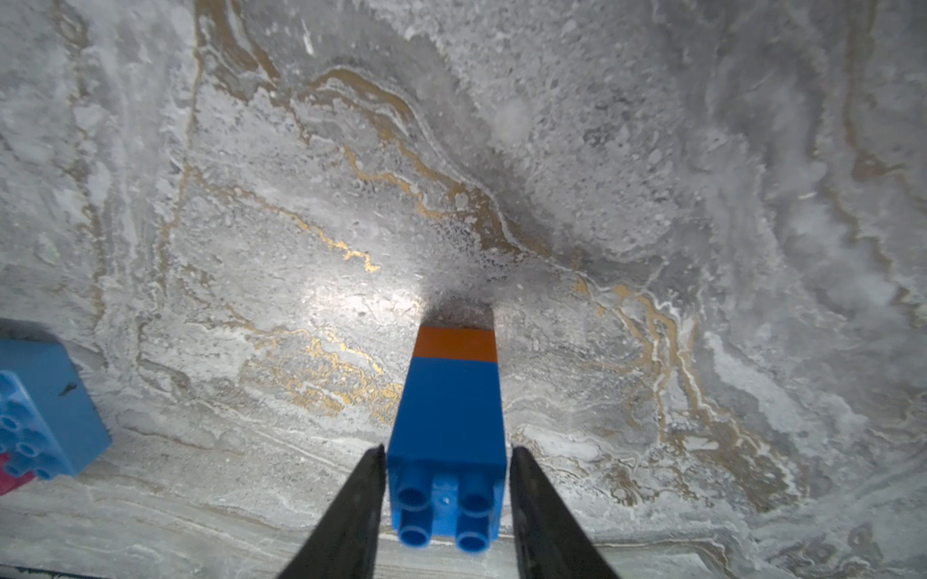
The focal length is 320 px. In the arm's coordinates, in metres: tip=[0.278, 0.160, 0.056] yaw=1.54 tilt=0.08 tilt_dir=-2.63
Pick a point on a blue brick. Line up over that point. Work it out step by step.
Blue brick: at (446, 425)
Where the gripper would land: (451, 468)
Offset right in the picture ≈ -0.001 m
Offset up in the picture ≈ 0.012 m
Picture right, in the arm's axes = (cos(yaw), sin(yaw)) = (cos(1.54), sin(1.54)) = (0.031, 1.000)
Picture up, in the arm's axes = (-sin(yaw), cos(yaw)) = (-1.000, 0.031)
Move = offset right × picture right + offset up × picture up = -0.001 × (0.031, 1.000) + 0.012 × (-1.000, 0.031) = (-0.012, -0.001) m
New position = tip + move = (0.278, 0.160) + (-0.012, -0.001) = (0.266, 0.159) m
Length of the move = √((-0.012)² + (-0.001)²) = 0.012 m
Lined up before moving (within 0.02 m)? 0.012 < 0.02, so yes
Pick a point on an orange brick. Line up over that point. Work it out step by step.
Orange brick: at (455, 342)
Where the gripper would land: (451, 468)
Offset right in the picture ≈ 0.000 m
Offset up in the picture ≈ 0.015 m
Picture right, in the arm's axes = (cos(yaw), sin(yaw)) = (cos(1.54), sin(1.54)) = (0.031, 1.000)
Picture up, in the arm's axes = (-sin(yaw), cos(yaw)) = (-1.000, 0.031)
Move = offset right × picture right + offset up × picture up = 0.000 × (0.031, 1.000) + 0.015 × (-1.000, 0.031) = (-0.015, 0.000) m
New position = tip + move = (0.278, 0.160) + (-0.015, 0.000) = (0.263, 0.160) m
Length of the move = √((-0.015)² + 0.000²) = 0.015 m
Lined up before moving (within 0.02 m)? 0.015 < 0.02, so yes
